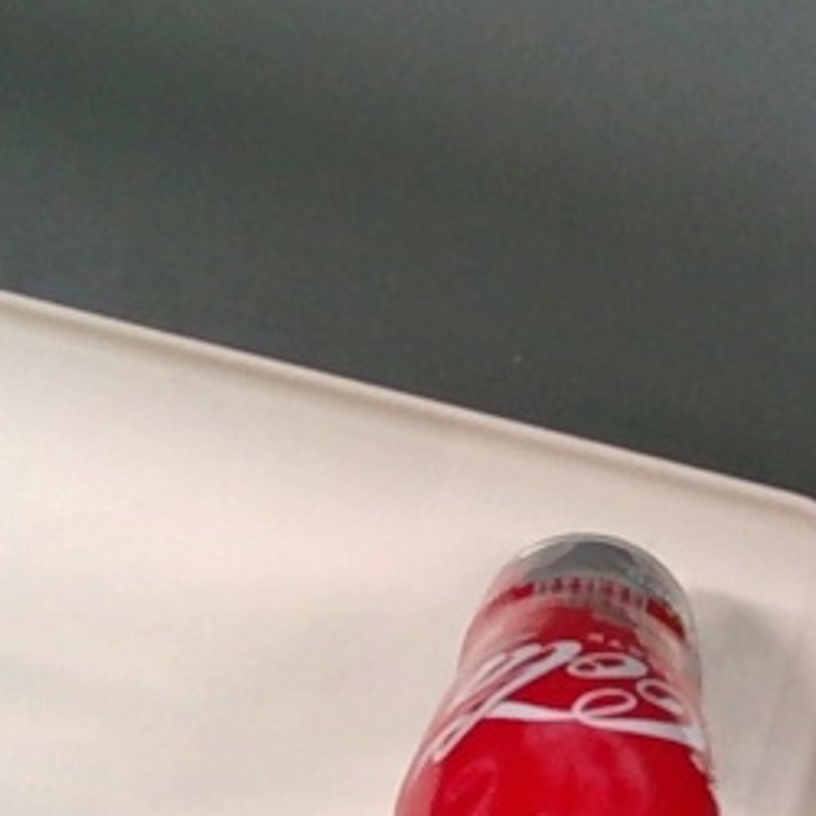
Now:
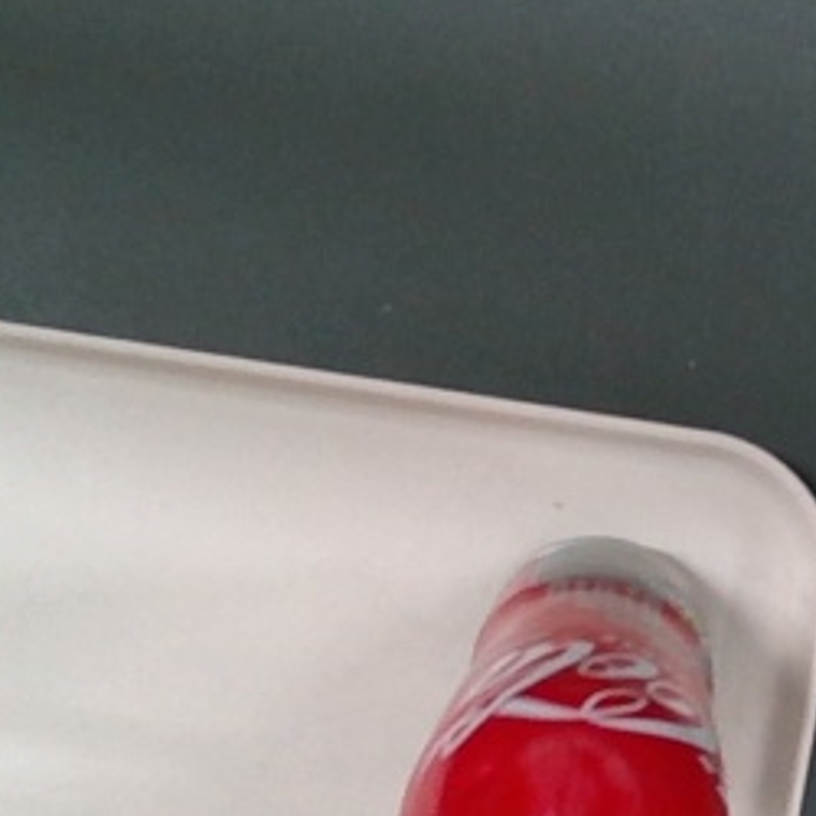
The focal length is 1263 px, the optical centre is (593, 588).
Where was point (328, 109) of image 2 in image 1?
[485, 184]
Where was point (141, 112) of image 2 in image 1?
[324, 170]
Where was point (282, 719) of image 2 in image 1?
[389, 706]
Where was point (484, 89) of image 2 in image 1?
[622, 180]
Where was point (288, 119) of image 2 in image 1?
[450, 188]
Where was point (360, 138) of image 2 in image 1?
[510, 211]
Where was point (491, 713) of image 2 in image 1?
moved
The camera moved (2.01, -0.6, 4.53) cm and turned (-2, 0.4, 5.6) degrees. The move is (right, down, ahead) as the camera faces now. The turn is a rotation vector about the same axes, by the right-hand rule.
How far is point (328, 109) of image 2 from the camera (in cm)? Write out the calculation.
Match in image 1: (485, 184)
Lens distortion: small
Without the rotation = (485, 184) rotated by (2, -0.4, -5.6) degrees = (433, 148)
Shift in x = 433 - 328 = 105 px
Pixels from centre = 433 - 593 = -160 px
Depth = (focal length * move right - pixels from centre * move ahead) / shift = (1263 * 2.01 - (-160) * 4.53) / 105 = (2538.63 - (-724.8)) / 105 = 3263.43 / 105 = 31.1 cm
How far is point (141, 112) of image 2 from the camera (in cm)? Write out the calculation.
Match in image 1: (324, 170)
Lens distortion: small
Without the rotation = (324, 170) rotated by (2, -0.4, -5.6) degrees = (269, 149)
Shift in x = 269 - 141 = 128 px
Pixels from centre = 269 - 593 = -324 px
Depth = (focal length * move right - pixels from centre * move ahead) / shift = (1263 * 2.01 - (-324) * 4.53) / 128 = (2538.63 - (-1467.72)) / 128 = 4006.35 / 128 = 31.3 cm
